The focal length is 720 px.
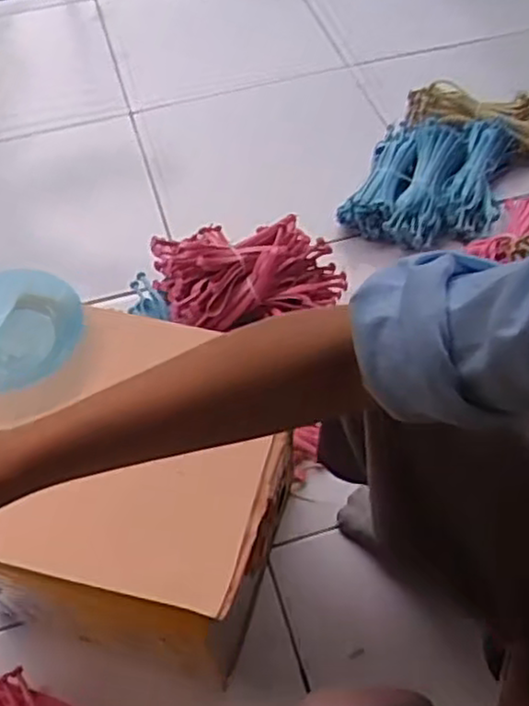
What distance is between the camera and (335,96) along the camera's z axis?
1258 mm

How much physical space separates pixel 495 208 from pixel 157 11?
80.1 cm

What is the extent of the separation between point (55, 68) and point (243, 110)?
483mm

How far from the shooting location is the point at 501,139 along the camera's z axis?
1.03m

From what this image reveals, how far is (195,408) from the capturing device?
0.38 m

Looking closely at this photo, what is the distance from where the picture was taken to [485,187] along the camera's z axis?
998 mm

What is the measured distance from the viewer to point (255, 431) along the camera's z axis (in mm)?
404

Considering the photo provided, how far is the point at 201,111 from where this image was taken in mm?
1217

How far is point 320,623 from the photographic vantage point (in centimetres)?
73.1

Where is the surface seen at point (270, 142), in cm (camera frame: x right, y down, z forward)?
(1.0, -38.9, 132.2)

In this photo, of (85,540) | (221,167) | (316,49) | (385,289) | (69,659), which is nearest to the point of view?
(385,289)

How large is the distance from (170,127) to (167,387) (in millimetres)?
956

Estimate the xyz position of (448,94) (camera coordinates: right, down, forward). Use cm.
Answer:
(27.4, -38.5, 107.1)

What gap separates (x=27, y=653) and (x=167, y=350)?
336 millimetres

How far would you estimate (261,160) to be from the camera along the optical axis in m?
1.36

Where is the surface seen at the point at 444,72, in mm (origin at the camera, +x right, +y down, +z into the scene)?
(320, -498, 1276)

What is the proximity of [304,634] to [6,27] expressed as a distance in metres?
1.23

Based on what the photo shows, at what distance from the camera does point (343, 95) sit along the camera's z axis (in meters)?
1.26

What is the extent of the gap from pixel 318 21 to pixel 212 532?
131.9 centimetres

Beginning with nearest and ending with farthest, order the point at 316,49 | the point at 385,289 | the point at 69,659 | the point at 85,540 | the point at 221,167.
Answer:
the point at 385,289, the point at 85,540, the point at 69,659, the point at 221,167, the point at 316,49

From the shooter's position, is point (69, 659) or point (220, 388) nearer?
point (220, 388)

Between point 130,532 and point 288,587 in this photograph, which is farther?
point 288,587

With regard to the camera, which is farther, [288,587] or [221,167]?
[221,167]
